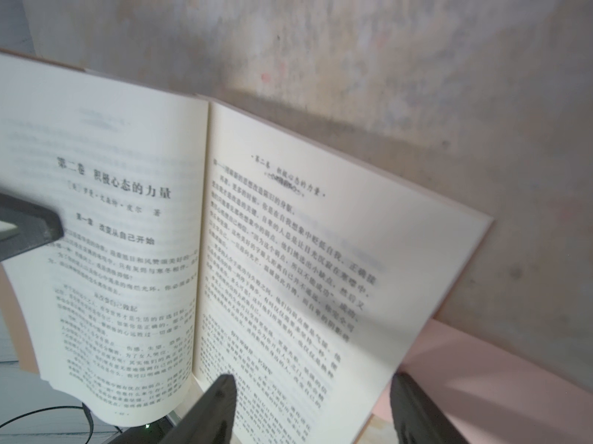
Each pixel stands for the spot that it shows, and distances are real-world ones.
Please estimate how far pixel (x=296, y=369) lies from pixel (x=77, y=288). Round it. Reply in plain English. roughly 14 centimeters
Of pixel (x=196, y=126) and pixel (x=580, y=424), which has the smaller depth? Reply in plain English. Pixel (x=580, y=424) is nearer the lens.
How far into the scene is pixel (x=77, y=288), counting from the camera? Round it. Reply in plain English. That's 16 centimeters.
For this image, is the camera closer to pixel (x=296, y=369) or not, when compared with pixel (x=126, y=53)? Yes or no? Yes.
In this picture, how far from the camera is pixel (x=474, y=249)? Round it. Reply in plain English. It's about 7 centimeters away.
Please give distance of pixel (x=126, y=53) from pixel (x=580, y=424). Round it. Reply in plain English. The distance is about 31 centimeters.
